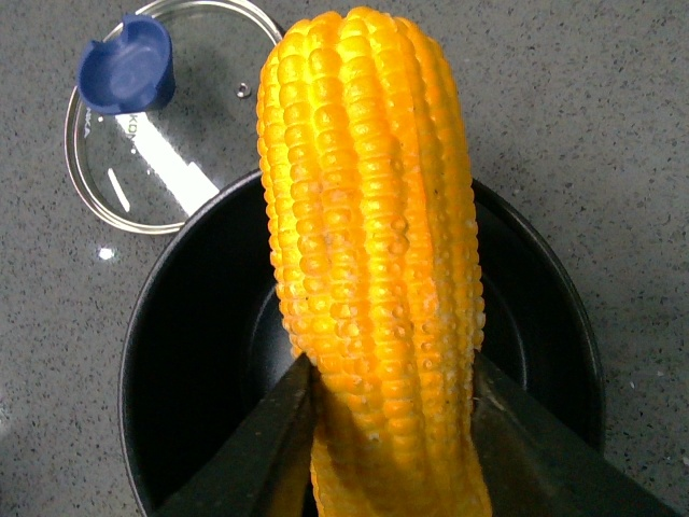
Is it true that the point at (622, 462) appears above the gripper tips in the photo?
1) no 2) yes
1) no

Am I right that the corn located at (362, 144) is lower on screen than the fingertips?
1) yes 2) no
2) no

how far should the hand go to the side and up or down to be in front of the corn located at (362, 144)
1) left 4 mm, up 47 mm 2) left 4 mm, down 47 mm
1) left 4 mm, up 47 mm

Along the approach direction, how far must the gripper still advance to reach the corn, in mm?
12 mm

